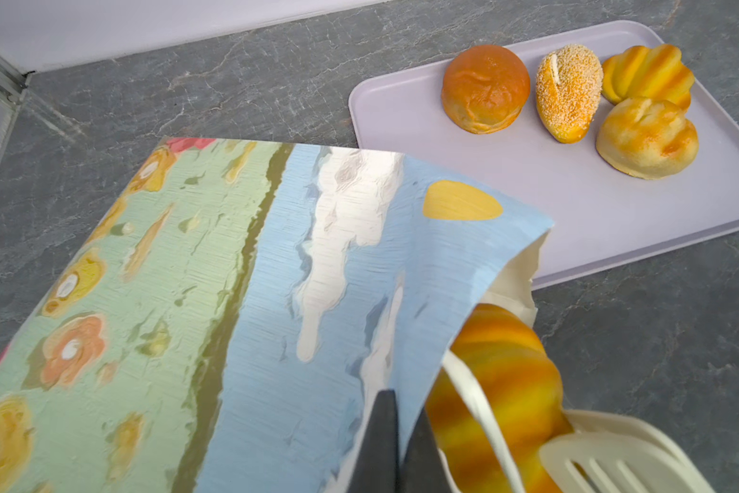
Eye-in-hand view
Prompt: I need to point straight at the bun at pixel (485,87). How much left/right, how much up/down? Round it. Reply in plain English.
Response: The planar move that aligns the end effector with the bun at pixel (485,87) is 4 inches to the right and 2 inches up.

Prompt: side-to-side offset of the oval roll at pixel (567,90) from fingertips
Round it. Reply in plain English.
Response: Relative to the jaws, the side-to-side position of the oval roll at pixel (567,90) is 7 inches to the right.

Prompt: How far above or below the gripper's pointing line is the oval roll at pixel (567,90) in the wrist camera image? Round it. Reply in plain English.
Response: According to the wrist camera, the oval roll at pixel (567,90) sits relative to the claw's center line at 2 inches up.

Prompt: After a 5 inches push forward along its pointing axis, is the end effector still shy of the bun at pixel (485,87)? Write 1 for yes and 0 for no.
Response: 1

